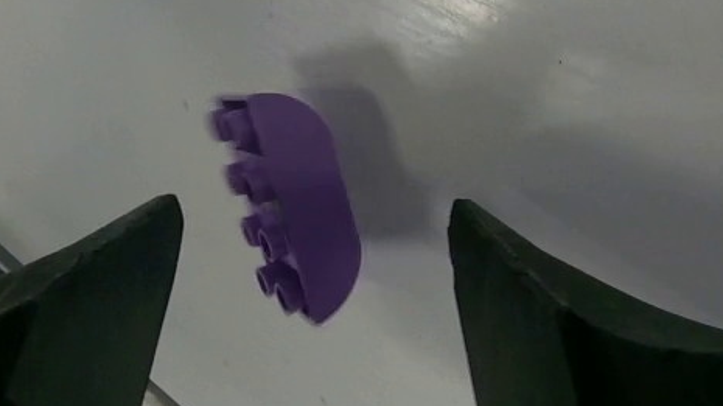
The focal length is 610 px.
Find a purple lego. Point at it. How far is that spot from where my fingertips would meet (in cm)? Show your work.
Where the fingertips would meet: at (312, 212), depth ≈ 14.9 cm
Purple lego: at (285, 170), depth ≈ 16.3 cm
Forward = object depth − fingertip depth = 16.3 − 14.9 = 1.4 cm
Right of the fingertips ≈ -0.8 cm
Down from the fingertips ≈ -1.0 cm
Distance = √(forward² + right² + down²) = √(1.4² + (-0.8)² + (-1.0)²) = 1.9 cm
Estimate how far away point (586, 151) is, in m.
0.146
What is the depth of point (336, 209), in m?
0.173
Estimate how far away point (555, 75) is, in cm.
14.4
